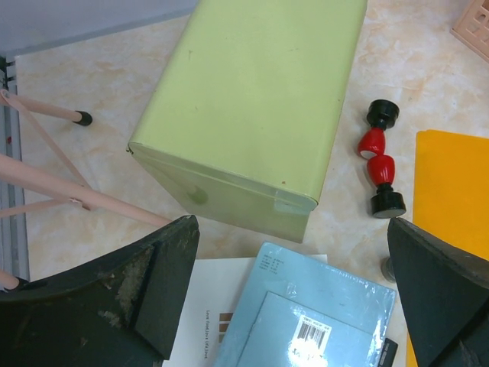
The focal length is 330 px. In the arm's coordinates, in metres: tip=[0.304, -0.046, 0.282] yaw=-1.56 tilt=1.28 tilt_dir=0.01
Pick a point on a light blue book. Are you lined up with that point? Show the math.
Light blue book: pixel (312, 313)
Where the gripper would land if it went straight down: (291, 283)
Error right in the picture ≈ 0.022 m
Error up in the picture ≈ -0.029 m
Picture right, in the arm's axes = (cos(yaw), sin(yaw)) = (cos(-1.56), sin(-1.56)) = (0.011, -1.000)
Picture up, in the arm's axes = (-sin(yaw), cos(yaw)) = (1.000, 0.011)
Move = error right * picture right + error up * picture up = 0.022 * (0.011, -1.000) + (-0.029) * (1.000, 0.011) = (-0.029, -0.022) m
Goal = tip + move = (0.304, -0.046) + (-0.029, -0.022) = (0.275, -0.068) m
Length of the move = sqrt((-0.029)^2 + (-0.022)^2) = 0.036 m
Lined up (within 0.02 m)? 0.036 >= 0.02, so no
